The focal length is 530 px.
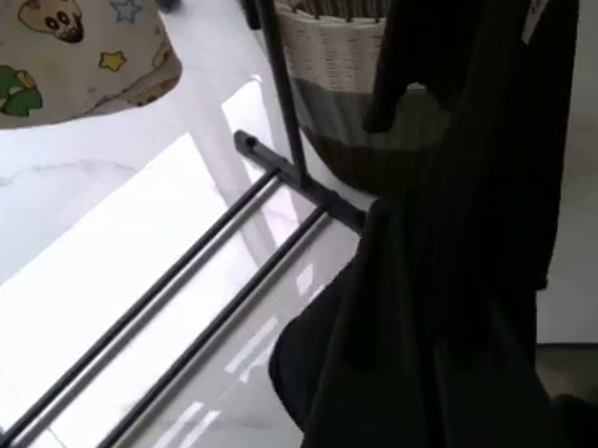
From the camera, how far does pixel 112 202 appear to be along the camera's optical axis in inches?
46.31

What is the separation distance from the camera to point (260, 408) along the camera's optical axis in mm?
929

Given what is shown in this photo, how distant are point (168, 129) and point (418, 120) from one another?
0.631 meters

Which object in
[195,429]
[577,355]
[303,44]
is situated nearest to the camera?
[577,355]

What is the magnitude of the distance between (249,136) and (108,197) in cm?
32.8

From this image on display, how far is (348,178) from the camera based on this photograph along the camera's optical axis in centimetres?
107.6

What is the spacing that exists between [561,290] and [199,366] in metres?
0.696

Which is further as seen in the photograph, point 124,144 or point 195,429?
point 124,144

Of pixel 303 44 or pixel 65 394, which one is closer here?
pixel 303 44

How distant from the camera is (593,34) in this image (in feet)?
4.100

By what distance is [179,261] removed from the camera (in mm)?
1059

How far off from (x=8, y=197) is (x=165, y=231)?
1.202 feet

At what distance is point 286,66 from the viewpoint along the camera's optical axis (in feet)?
2.719

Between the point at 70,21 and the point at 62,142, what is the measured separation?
905 mm

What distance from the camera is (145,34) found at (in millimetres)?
467

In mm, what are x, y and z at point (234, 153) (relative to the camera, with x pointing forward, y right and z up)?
(1203, -140, 157)

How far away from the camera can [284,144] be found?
1200 mm

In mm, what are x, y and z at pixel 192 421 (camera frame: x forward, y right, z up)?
(935, -181, -343)

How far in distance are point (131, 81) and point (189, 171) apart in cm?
69.8

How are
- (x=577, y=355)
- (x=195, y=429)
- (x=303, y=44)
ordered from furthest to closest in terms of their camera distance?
(x=195, y=429)
(x=303, y=44)
(x=577, y=355)

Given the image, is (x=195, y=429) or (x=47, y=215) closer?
(x=195, y=429)

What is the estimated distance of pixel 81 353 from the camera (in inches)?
40.15

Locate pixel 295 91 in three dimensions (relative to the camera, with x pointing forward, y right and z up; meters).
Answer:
(0.908, -0.003, 0.228)
